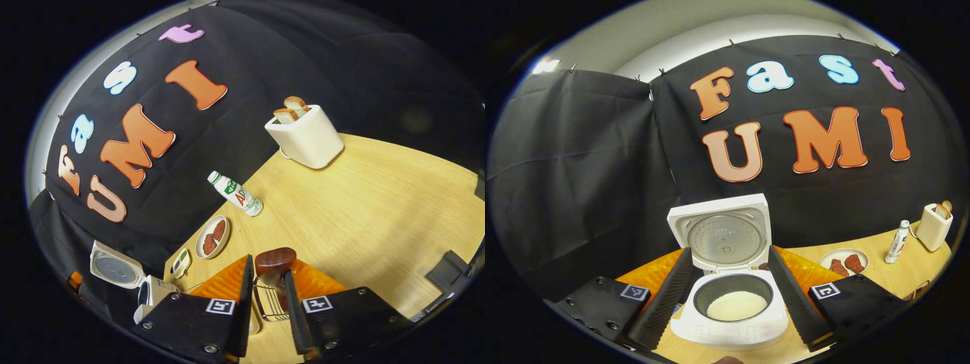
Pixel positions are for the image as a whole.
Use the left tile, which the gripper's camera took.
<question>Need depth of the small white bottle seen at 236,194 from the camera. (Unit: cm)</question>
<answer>45.3 centimeters.</answer>
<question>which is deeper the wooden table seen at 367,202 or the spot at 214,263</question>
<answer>The spot at 214,263.</answer>
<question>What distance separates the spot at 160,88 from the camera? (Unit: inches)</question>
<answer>21.1 inches.</answer>
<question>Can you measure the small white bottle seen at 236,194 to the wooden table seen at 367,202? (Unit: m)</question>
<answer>0.334 meters.</answer>
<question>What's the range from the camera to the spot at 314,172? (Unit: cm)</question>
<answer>41.5 centimeters.</answer>
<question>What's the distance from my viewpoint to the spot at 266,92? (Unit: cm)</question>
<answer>62.4 centimeters.</answer>
